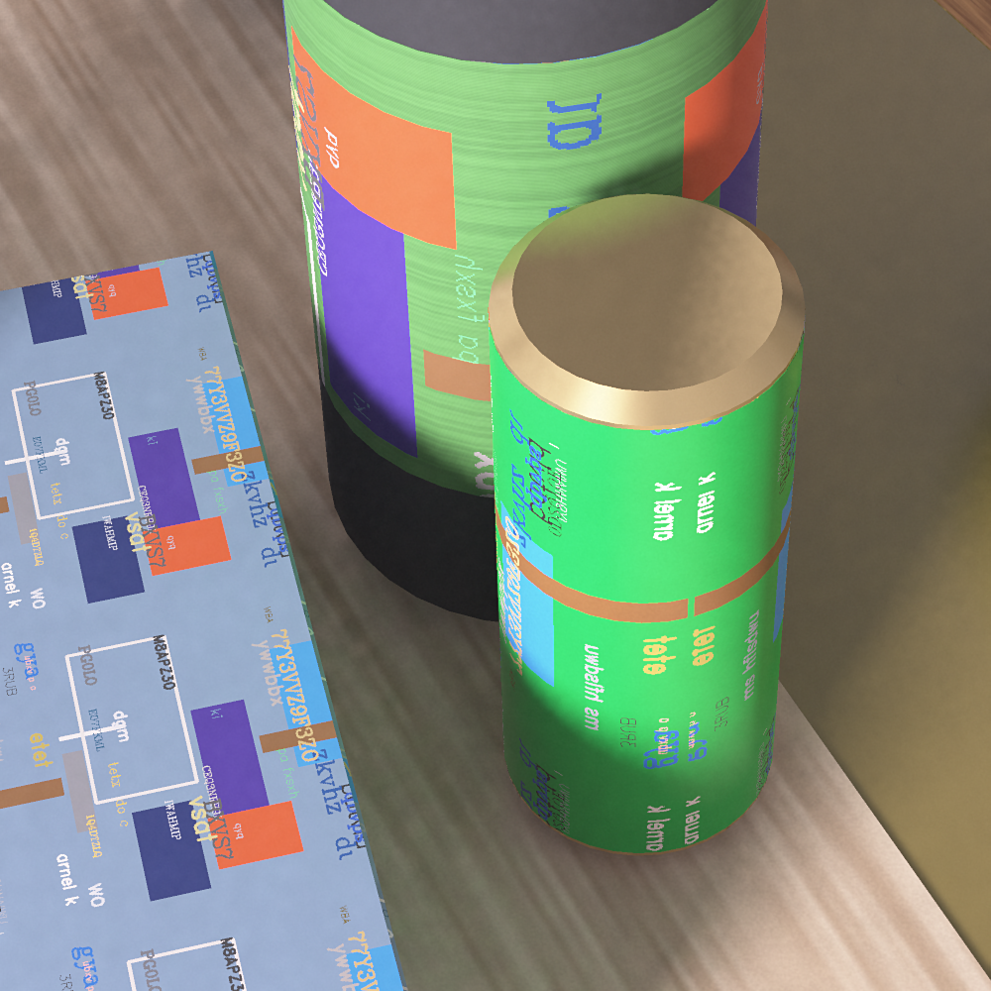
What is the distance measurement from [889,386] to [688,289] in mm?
173

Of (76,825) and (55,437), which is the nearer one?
(76,825)

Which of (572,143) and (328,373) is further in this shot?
(328,373)

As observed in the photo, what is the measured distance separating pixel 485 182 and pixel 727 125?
47mm

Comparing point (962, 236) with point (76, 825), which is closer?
point (76, 825)

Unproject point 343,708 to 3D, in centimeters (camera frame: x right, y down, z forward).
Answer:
(-3.1, 4.3, 65.7)

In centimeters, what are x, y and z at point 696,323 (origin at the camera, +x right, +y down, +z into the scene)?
(3.3, -2.8, 54.0)

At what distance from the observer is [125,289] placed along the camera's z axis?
0.632 metres

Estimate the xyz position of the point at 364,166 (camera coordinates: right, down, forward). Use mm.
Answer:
(-23, -59, 584)

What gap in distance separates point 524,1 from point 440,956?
18.7 centimetres

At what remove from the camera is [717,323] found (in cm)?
54.0

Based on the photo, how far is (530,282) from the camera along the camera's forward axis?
1.794 ft

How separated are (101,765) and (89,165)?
233mm

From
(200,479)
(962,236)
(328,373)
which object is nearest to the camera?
(200,479)

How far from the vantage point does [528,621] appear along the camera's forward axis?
588mm

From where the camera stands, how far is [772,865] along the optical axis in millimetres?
631

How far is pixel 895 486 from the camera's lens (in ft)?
2.270

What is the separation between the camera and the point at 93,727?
56.6cm

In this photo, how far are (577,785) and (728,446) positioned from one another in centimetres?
10.0

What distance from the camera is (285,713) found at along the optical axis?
1.861ft

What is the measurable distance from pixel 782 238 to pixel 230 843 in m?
0.247

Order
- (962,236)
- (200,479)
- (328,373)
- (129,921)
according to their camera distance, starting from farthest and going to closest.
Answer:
(962,236) → (328,373) → (200,479) → (129,921)

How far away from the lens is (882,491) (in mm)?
691
